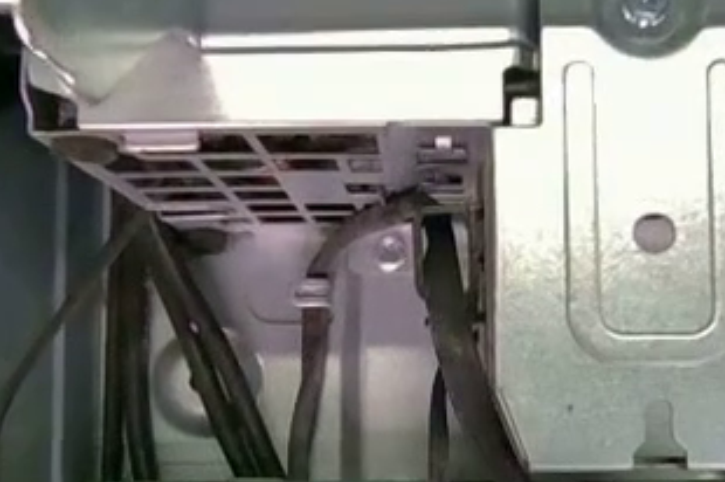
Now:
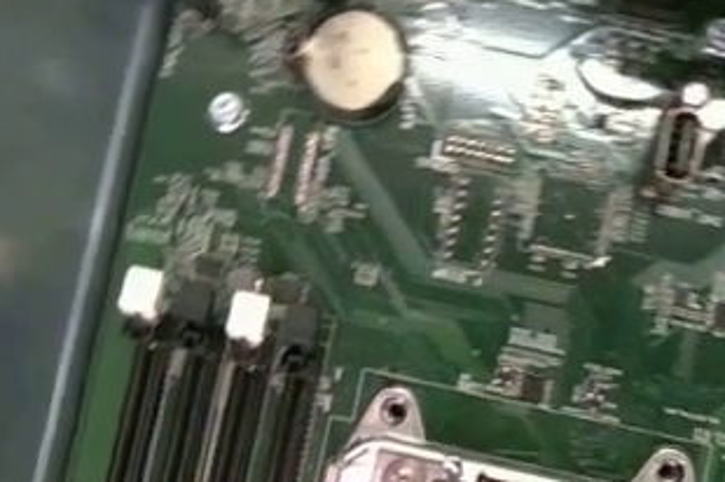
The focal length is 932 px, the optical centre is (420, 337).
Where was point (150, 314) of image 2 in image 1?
out of view
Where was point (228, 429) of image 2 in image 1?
out of view
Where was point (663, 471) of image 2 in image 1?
out of view
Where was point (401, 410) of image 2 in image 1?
out of view
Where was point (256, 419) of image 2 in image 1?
out of view
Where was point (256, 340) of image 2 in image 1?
out of view
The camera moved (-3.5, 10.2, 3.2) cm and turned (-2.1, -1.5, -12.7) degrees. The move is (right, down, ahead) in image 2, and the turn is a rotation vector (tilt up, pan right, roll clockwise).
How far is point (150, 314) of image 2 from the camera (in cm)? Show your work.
Same point in image 1: out of view, so can't triangulate
Depth by eye ≈ 17.2 cm
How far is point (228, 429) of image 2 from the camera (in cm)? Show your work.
Same point in image 1: out of view, so can't triangulate
Depth by eye ≈ 18.4 cm
